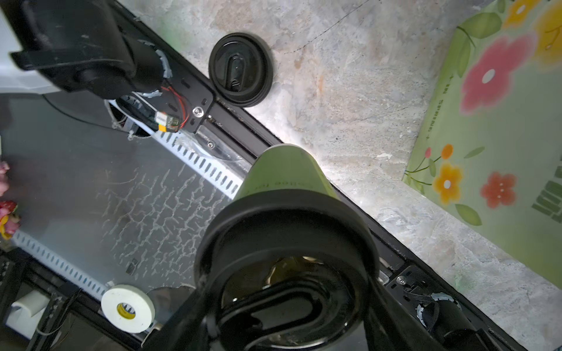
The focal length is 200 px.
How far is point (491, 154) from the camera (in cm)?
16.9
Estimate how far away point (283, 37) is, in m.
0.277
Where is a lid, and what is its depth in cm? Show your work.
Position in the image: (241, 68)
Opposite edges: (214, 85), (267, 54)
Apparent size = sqrt((267 - 214)^2 + (85 - 54)^2) = 61 px
Actual size ≈ 8.5 cm
Distance from the camera = focal length * actual size / apparent size = 200 * 8.5 / 61 = 27.9 cm
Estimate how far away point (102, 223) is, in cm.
37.3
